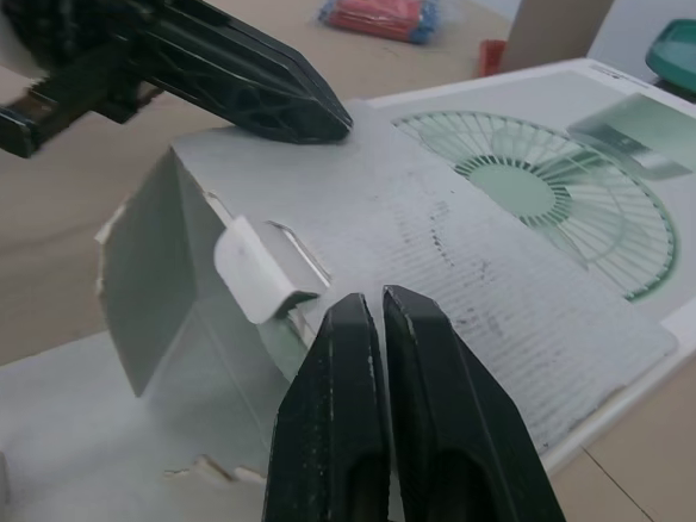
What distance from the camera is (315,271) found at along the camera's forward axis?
0.12 m

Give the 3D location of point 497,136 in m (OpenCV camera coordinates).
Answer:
(0.059, -0.049, 0.186)

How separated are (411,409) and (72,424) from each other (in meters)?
0.15

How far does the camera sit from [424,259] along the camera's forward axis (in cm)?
12.9

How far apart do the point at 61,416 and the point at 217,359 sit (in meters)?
0.06

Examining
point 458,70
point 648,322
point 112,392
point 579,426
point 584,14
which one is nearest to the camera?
point 579,426

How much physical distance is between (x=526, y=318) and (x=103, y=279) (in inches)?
4.79

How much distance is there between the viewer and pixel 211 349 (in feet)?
0.63

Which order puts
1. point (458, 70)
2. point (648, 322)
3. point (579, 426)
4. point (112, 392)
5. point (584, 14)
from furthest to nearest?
point (458, 70), point (584, 14), point (112, 392), point (648, 322), point (579, 426)

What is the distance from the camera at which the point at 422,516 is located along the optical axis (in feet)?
0.21

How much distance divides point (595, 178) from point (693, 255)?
42 mm

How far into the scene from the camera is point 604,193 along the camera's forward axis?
0.17 metres

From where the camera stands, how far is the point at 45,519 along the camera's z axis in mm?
143

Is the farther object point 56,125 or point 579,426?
point 56,125

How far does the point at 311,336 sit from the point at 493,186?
0.299 ft

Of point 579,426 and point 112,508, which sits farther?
point 112,508

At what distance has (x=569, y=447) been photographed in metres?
0.10

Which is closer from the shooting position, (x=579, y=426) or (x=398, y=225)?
(x=579, y=426)

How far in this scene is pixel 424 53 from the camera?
46.1 cm

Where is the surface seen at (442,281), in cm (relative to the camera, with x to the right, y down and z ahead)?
(2.5, 0.6, 12.3)

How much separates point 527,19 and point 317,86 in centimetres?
30.3

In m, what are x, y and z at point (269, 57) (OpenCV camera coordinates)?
(-0.025, -0.066, 0.150)

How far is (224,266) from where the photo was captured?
122 millimetres
